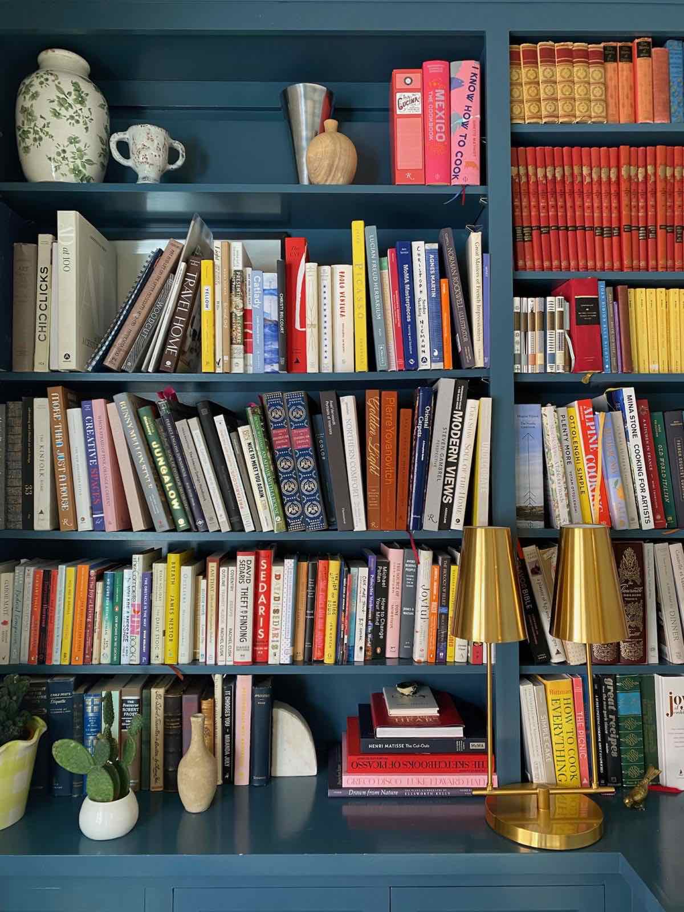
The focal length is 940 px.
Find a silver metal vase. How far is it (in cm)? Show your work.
Position in the image: (305, 118)
Endpoints: (299, 182), (309, 82)
Span in the image = √((309 - 299)² + (182 - 82)²) = 100 px
Real span ≈ 21.6 cm
Distance = focal length · real span / span in the image = 940 · 21.6 / 100 = 203.0 cm
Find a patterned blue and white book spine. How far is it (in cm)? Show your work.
Position in the image: (305, 461)
Endpoints: (294, 392), (316, 531)
Span in the image = √((316 - 294)² + (531 - 392)²) = 141 px
Real span ≈ 28.9 cm
Distance = focal length · real span / span in the image = 940 · 28.9 / 141 = 192.7 cm
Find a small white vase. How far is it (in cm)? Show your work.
Position in the image: (62, 121)
Endpoints: (55, 48), (68, 180)
Span in the image = √((68 - 55)² + (180 - 48)²) = 133 px
Real span ≈ 27.8 cm
Distance = focal length · real span / span in the image = 940 · 27.8 / 133 = 196.5 cm
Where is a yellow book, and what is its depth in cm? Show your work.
Position in the image: (358, 294)
Endpoints: (357, 222), (362, 369)
Span in the image = √((362 - 357)² + (369 - 222)²) = 147 px
Real span ≈ 30.4 cm
Distance = focal length · real span / span in the image = 940 · 30.4 / 147 = 194.4 cm
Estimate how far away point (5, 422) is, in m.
1.924
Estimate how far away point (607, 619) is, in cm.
174.5
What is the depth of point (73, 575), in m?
1.946
